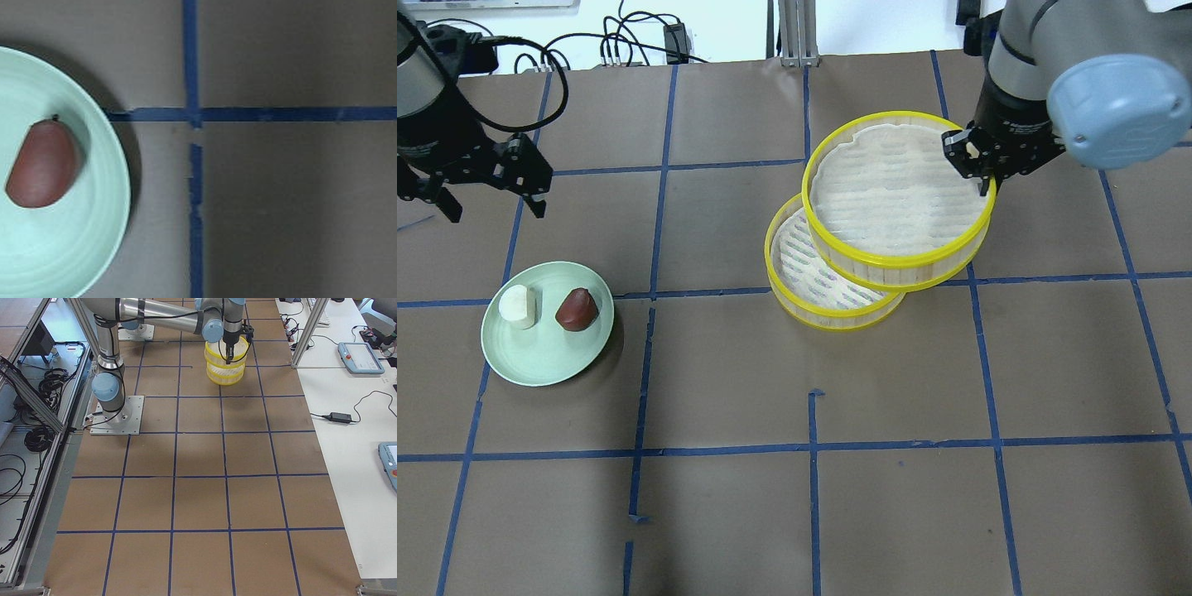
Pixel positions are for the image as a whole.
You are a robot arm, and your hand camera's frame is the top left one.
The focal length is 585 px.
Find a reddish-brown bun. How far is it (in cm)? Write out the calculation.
Location: (44, 165)
Edge pixels: (28, 208), (66, 124)
Size in pixels = √((66 − 28)² + (208 − 124)²) = 92 px
Actual size ≈ 6.3 cm
Depth = focal length × actual size ÷ size in pixels = 585 × 6.3 ÷ 92 = 40.1 cm
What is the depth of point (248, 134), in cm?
43.3
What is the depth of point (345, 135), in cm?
43.2
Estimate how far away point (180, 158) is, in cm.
43.9
